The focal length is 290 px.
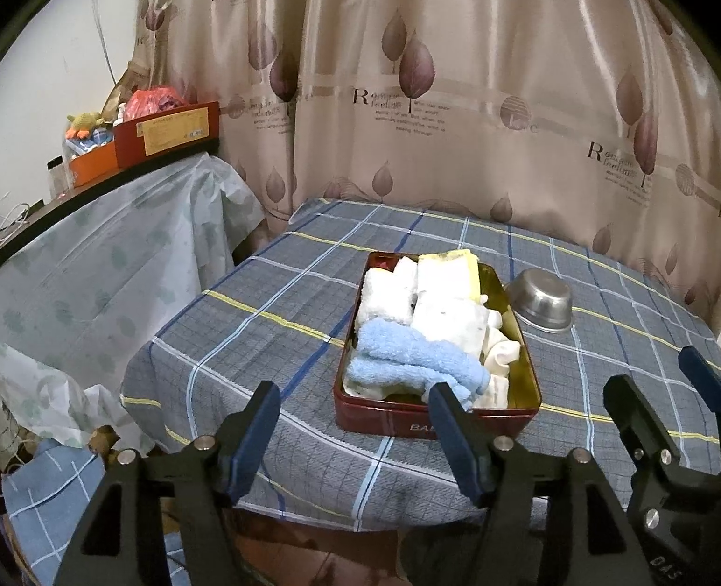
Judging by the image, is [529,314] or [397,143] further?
[397,143]

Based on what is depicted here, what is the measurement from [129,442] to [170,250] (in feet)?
1.790

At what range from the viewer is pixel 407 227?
0.577 m

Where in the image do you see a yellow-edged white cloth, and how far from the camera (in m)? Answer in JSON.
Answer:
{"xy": [446, 270], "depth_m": 0.319}

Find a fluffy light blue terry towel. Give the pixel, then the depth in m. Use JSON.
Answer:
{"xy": [405, 359], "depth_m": 0.214}

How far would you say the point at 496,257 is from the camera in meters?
0.495

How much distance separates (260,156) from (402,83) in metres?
0.380

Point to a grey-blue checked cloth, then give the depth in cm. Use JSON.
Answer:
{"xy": [275, 307], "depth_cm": 36.1}

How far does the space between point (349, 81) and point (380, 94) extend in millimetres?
86

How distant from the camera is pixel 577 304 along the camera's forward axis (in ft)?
1.268

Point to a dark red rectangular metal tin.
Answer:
(432, 417)

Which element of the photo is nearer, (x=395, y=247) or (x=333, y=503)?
(x=333, y=503)

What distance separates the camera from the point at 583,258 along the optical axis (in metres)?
0.508

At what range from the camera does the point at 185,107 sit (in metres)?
0.576

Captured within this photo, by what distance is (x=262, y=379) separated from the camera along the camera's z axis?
0.263 metres

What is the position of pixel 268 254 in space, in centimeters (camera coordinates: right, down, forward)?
(-15.9, -6.7, 47.6)

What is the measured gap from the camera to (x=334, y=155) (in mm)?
664

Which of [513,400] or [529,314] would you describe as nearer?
[513,400]

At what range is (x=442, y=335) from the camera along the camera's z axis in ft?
0.817

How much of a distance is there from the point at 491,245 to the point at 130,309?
0.886m

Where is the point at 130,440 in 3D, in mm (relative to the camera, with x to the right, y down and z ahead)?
(-598, 374, 487)
